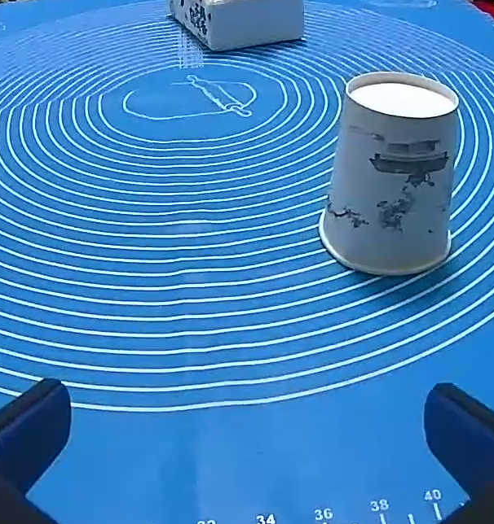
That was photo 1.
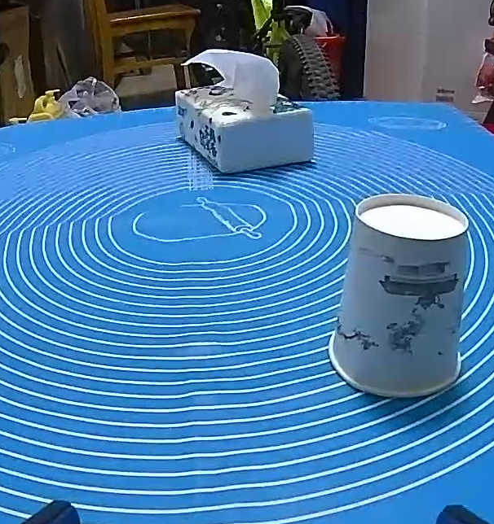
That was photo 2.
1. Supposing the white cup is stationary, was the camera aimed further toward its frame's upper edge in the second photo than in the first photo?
yes
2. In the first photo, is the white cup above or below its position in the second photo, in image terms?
above
